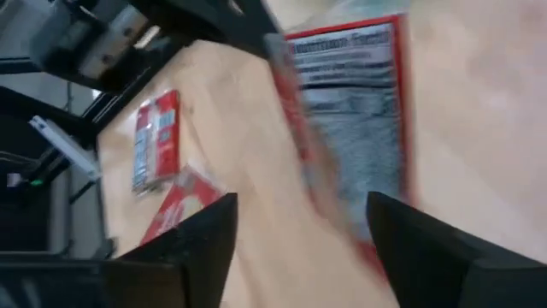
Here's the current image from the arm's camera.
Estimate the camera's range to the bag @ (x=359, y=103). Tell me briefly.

The depth of the bag @ (x=359, y=103) is 129 millimeters.

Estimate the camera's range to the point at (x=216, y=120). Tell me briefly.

The depth of the point at (x=216, y=120) is 407 millimeters.

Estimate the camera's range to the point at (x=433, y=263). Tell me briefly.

The depth of the point at (x=433, y=263) is 67 millimeters.

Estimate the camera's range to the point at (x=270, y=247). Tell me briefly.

The depth of the point at (x=270, y=247) is 302 millimeters.

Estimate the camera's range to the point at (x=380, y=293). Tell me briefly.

The depth of the point at (x=380, y=293) is 237 millimeters.

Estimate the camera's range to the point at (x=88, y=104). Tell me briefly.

The depth of the point at (x=88, y=104) is 580 millimeters.

